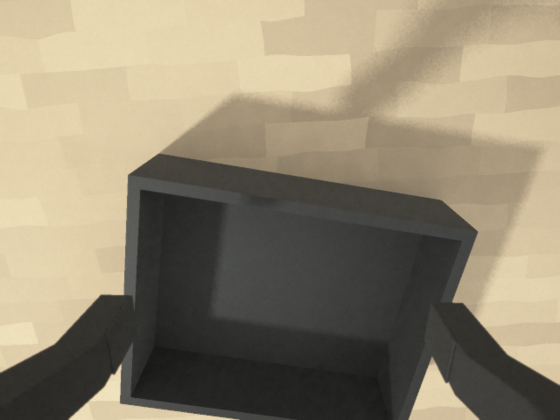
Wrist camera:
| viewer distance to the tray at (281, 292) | 22 centimeters |
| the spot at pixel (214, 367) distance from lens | 23 centimeters |
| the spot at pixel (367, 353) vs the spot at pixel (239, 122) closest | the spot at pixel (239, 122) |
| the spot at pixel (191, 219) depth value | 21 centimeters |
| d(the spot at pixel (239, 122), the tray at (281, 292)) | 10 centimeters |
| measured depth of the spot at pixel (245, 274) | 22 centimeters |
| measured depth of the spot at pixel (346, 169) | 20 centimeters |
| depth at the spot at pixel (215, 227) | 21 centimeters |
